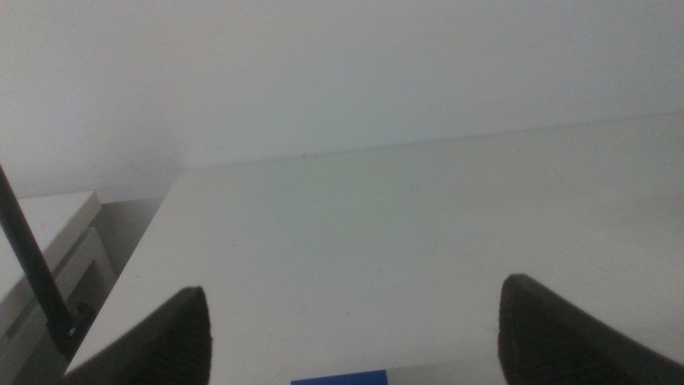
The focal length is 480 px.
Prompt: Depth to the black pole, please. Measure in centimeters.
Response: 48.6

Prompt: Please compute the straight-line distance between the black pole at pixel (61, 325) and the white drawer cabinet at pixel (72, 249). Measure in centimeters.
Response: 13.7

